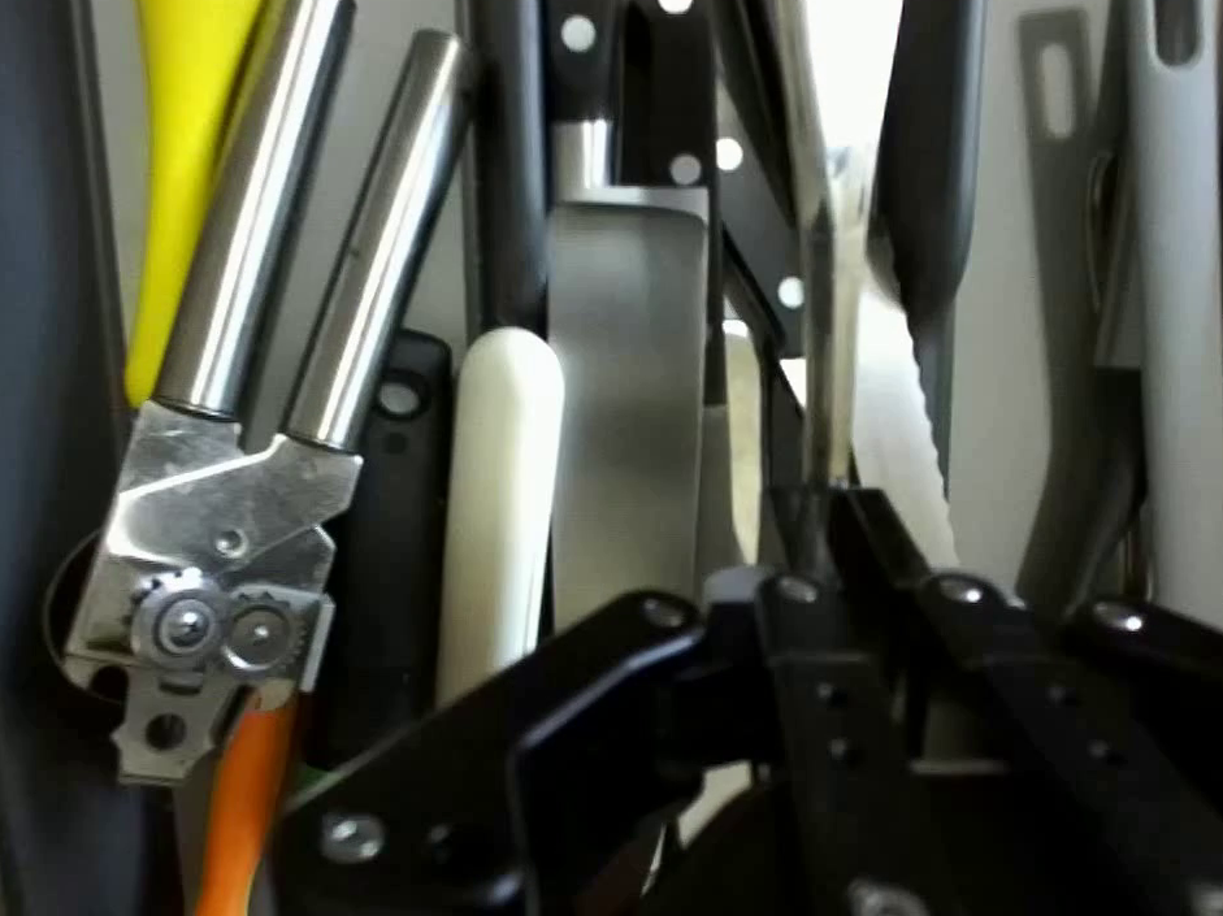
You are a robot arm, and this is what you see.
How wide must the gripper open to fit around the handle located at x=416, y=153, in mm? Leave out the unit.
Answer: 17
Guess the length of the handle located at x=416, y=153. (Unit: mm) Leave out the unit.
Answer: 98
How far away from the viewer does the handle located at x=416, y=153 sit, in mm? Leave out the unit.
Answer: 219
